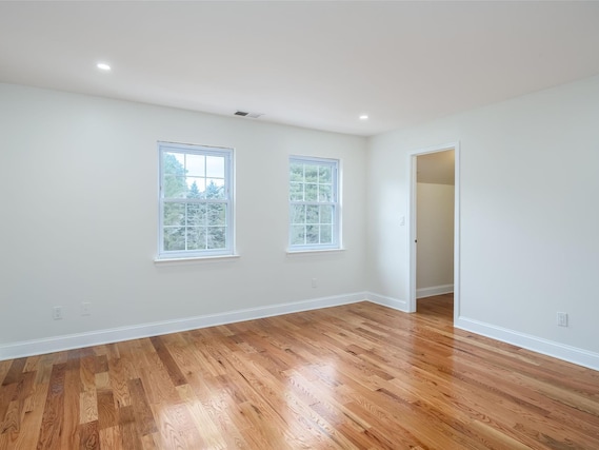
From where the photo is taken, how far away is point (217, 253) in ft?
13.4

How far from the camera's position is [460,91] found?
10.9 ft

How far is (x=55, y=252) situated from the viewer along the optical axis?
3144mm

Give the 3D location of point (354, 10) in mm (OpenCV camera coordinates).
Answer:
(314, -1243, 1983)

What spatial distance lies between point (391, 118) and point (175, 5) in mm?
2945

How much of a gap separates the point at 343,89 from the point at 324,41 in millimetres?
916

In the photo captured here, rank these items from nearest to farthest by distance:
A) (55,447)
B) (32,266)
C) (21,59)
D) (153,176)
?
1. (55,447)
2. (21,59)
3. (32,266)
4. (153,176)

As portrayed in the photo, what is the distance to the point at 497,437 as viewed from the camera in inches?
79.4

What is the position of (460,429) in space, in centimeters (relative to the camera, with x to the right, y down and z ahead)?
(97, 123, 209)

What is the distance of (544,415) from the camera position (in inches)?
89.3

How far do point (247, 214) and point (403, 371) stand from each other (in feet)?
7.99

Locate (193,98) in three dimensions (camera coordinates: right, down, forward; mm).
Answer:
(-1086, -1288, 3426)

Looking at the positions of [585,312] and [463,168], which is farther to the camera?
[463,168]

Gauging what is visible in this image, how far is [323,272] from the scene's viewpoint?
4881mm

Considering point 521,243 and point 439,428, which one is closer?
point 439,428

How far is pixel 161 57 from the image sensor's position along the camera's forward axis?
99.8 inches

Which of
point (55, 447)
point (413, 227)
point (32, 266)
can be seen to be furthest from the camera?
point (413, 227)

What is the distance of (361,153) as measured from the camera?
17.2 feet

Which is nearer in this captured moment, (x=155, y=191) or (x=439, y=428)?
(x=439, y=428)

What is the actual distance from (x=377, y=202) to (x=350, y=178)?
1.78 feet

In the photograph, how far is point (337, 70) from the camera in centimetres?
280

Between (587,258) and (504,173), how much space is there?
1069 mm

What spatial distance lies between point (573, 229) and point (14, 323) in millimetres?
5094
